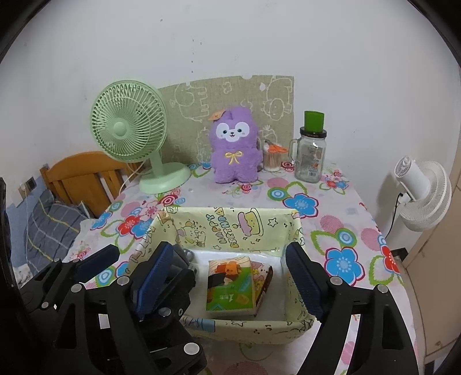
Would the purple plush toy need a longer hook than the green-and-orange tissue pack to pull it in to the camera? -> yes
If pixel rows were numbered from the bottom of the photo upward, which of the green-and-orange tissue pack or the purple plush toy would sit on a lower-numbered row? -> the green-and-orange tissue pack
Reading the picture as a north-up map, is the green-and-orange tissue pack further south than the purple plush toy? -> yes
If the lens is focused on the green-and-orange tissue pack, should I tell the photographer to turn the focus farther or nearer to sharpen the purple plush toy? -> farther
